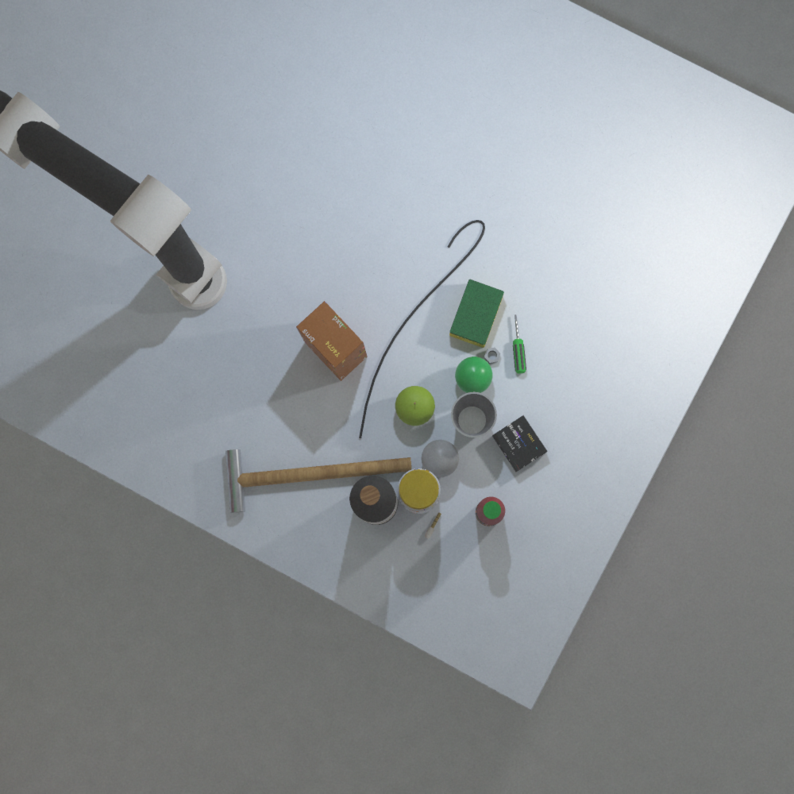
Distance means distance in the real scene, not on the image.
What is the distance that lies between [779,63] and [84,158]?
79.79 inches

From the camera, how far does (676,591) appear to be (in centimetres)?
316.5

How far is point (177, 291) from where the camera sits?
7.619 feet

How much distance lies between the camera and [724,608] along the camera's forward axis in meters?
3.158

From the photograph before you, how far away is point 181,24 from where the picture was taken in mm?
2489

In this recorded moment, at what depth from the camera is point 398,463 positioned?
92.68 inches

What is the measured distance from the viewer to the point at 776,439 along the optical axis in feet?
10.513

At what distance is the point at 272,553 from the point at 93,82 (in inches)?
36.76

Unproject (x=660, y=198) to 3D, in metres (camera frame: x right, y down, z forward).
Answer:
(0.479, -0.360, 2.429)

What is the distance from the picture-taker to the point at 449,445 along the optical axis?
232.8 centimetres

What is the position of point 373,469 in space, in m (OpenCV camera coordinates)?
(-0.041, 0.128, 2.354)

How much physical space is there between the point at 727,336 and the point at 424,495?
4.234ft

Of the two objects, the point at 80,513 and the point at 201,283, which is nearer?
the point at 201,283

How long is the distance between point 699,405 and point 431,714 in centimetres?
97.9

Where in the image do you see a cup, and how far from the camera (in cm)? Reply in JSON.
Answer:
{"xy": [473, 414], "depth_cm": 238.3}

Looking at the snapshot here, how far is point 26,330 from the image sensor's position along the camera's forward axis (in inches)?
95.40

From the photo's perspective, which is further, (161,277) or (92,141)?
(92,141)

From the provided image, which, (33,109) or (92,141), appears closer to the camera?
(33,109)

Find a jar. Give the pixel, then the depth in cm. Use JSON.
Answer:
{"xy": [418, 491], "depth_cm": 224.1}
